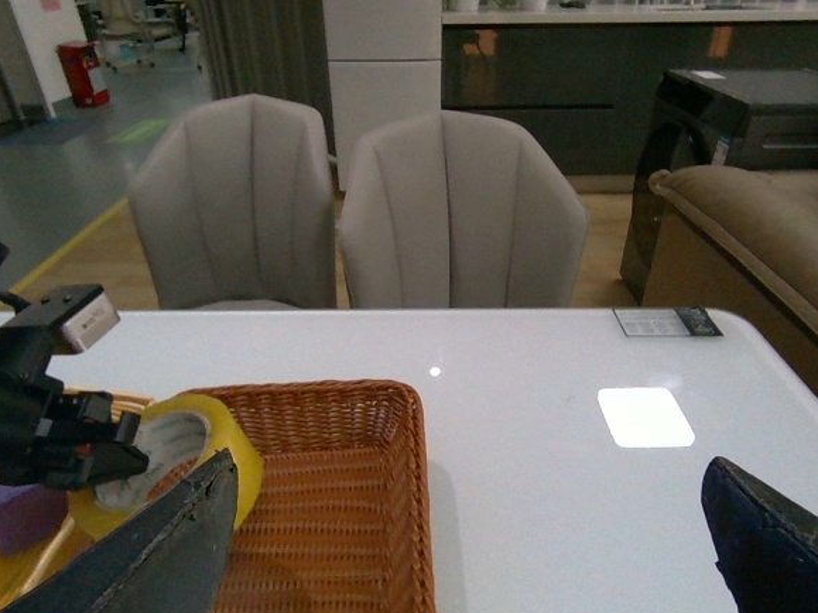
<question>0.17 meters forward along the gripper axis — would that still leave it short of the tape at (184, 424)?</question>
<answer>Yep.</answer>
<question>Should the hand be moved left or right to match up with the tape at (184, 424)?</question>
<answer>left</answer>
